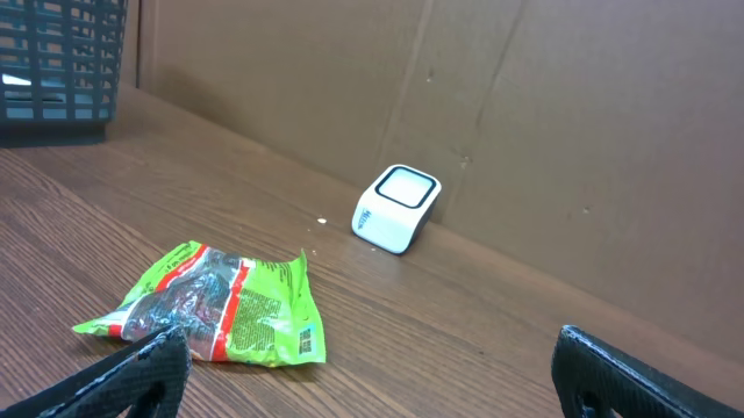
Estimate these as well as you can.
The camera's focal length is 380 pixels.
To be in line with the green snack bag at pixel (238, 302), the fingertips should slide 11.0 centimeters to the left.
The along-axis distance from the fingertips to the green snack bag at pixel (238, 302) works out to 18.0 centimeters.
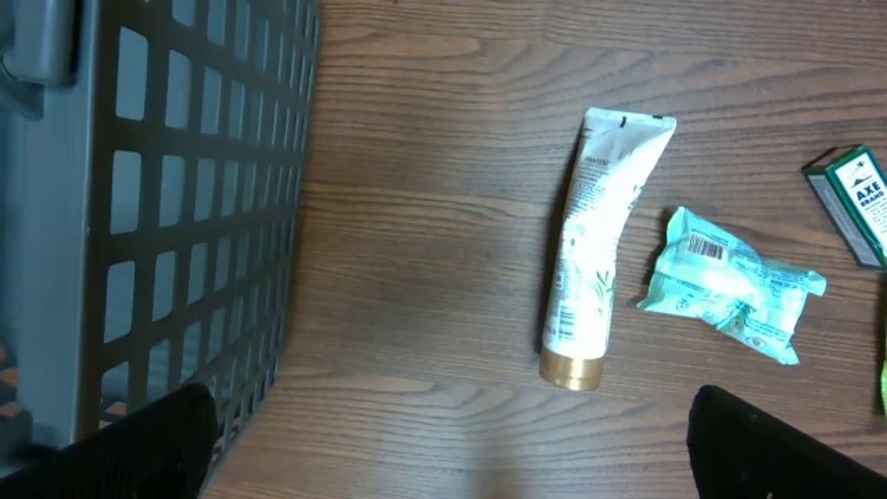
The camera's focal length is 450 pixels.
To be in line with the white tube at pixel (624, 143), the fingertips should slide 12.3 centimeters to the right.
The along-axis distance from the fingertips to the grey basket at pixel (153, 178) works out to 7.8 centimeters.
